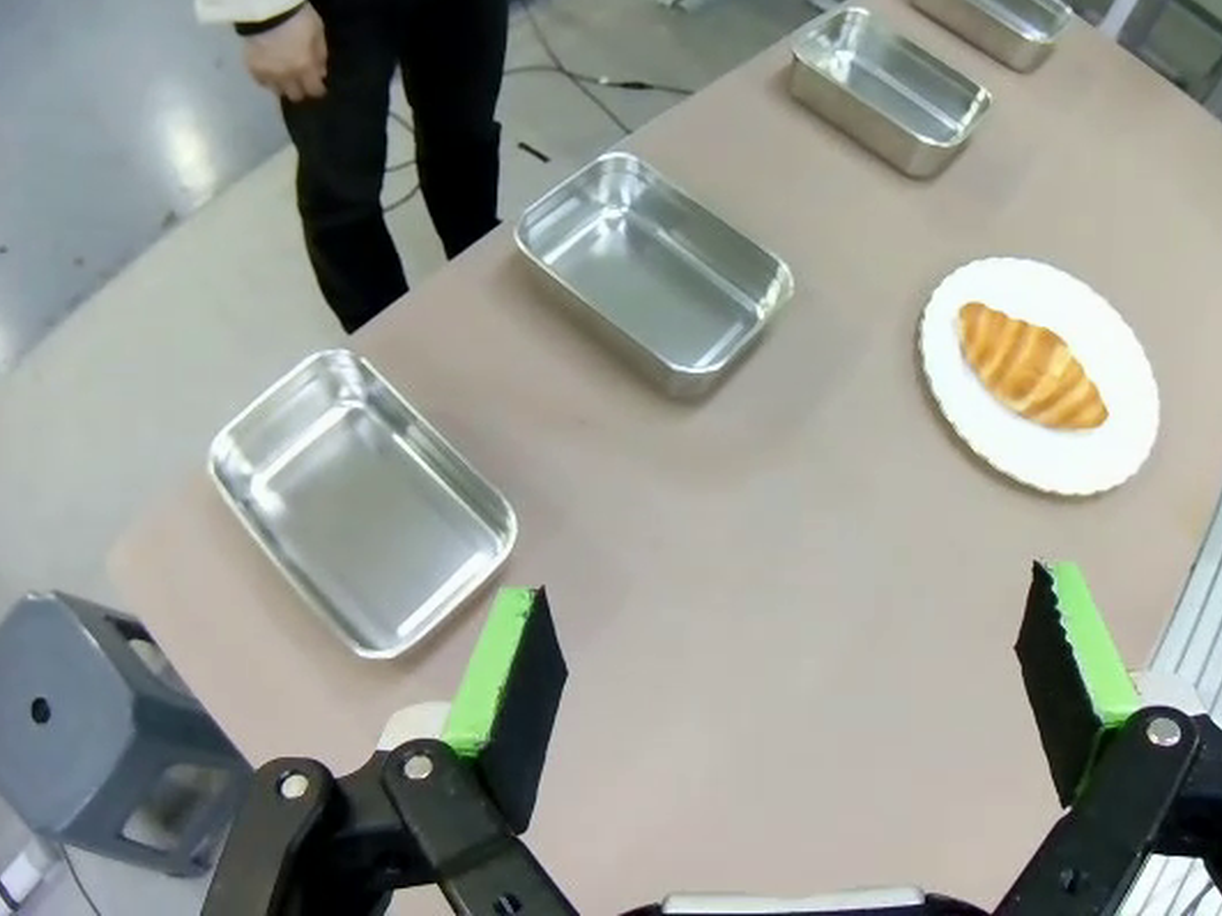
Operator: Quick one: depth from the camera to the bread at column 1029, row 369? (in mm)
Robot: 621 millimeters
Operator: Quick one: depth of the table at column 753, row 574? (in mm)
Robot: 536 millimeters
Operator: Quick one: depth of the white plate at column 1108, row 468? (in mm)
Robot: 613 millimeters
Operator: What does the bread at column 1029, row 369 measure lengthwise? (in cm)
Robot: 14.1 centimeters
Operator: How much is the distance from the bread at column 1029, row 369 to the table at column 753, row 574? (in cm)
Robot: 27.0 centimeters
